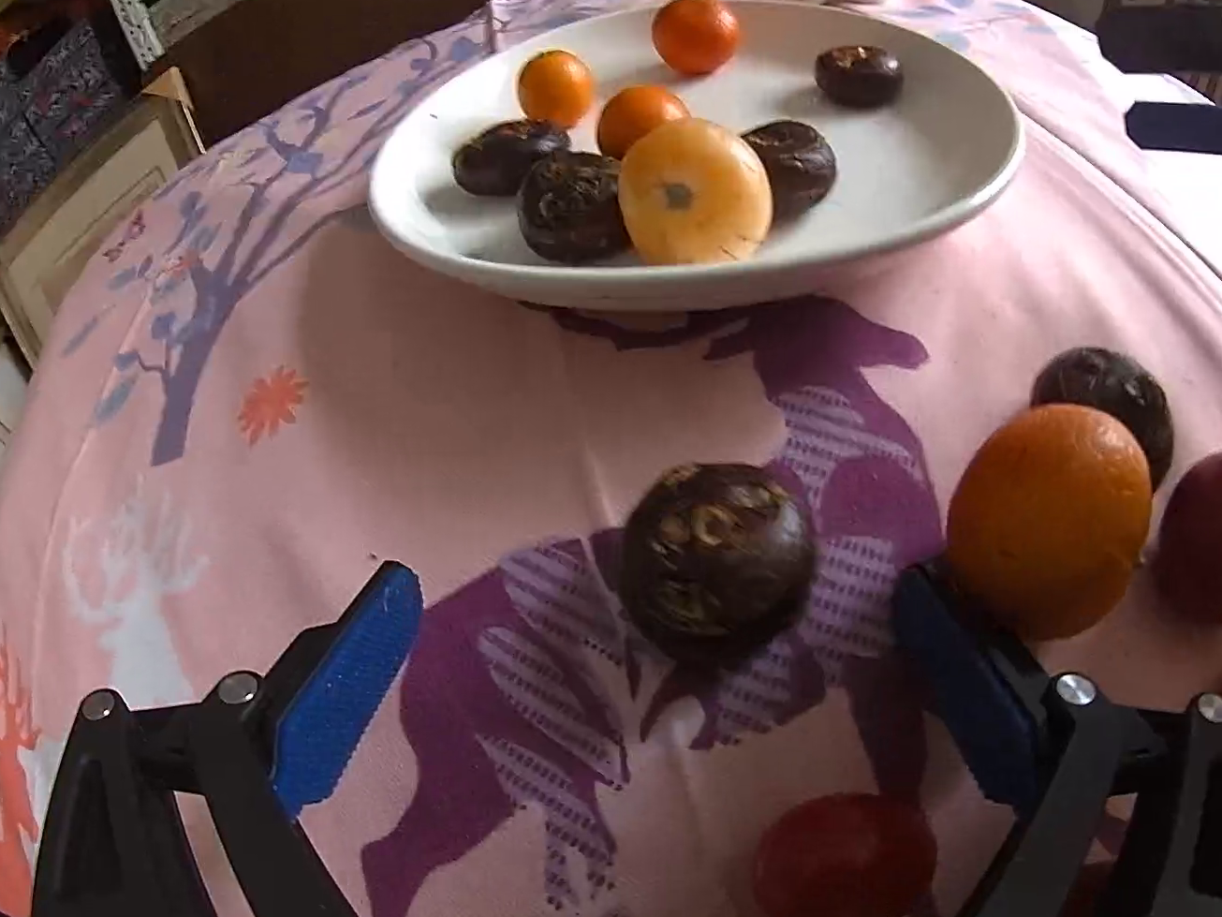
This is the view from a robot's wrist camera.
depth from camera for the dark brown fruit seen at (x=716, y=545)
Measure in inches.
4.0 inches
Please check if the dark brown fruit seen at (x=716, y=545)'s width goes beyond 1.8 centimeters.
yes
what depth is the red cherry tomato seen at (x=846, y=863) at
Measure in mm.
66 millimeters
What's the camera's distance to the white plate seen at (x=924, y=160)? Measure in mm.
190 millimeters
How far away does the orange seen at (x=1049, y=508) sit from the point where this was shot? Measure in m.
0.076 meters
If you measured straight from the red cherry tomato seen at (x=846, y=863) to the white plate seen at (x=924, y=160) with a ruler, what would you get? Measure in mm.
220 millimeters
